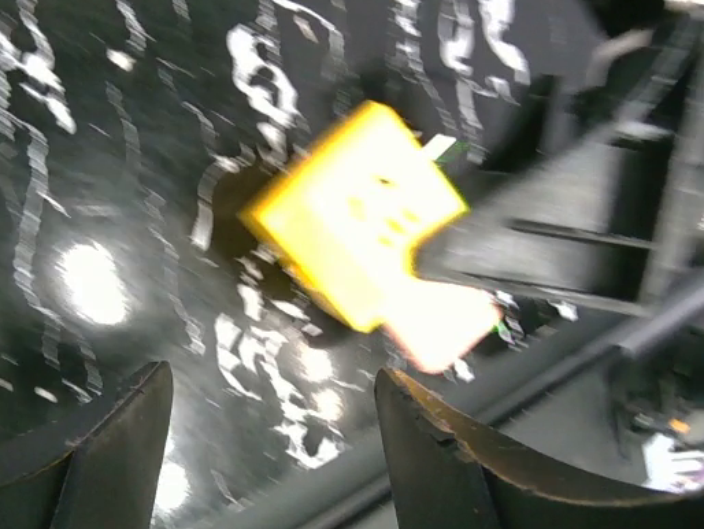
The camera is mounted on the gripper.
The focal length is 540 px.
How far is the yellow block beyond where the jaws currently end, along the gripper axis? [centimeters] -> Around 6.9 cm.
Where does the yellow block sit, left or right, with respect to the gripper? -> Right.
